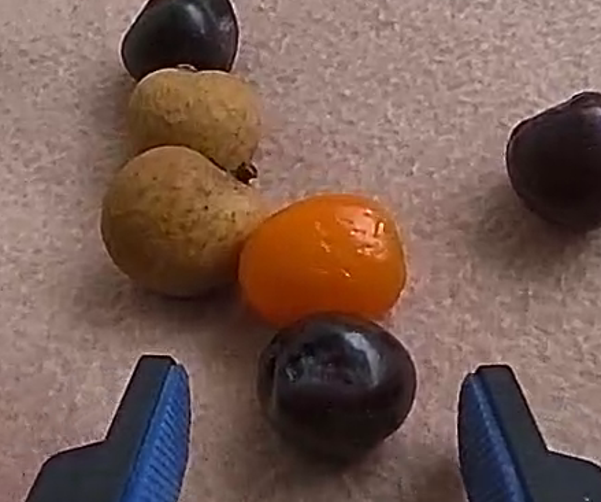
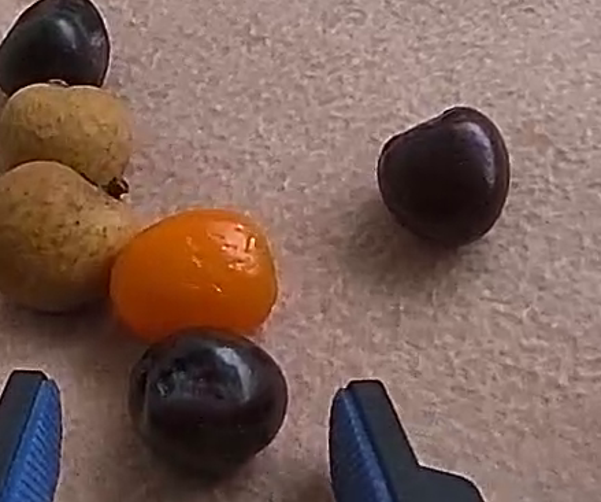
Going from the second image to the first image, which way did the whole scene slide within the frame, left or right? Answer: Right
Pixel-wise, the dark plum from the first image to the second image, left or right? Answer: Left
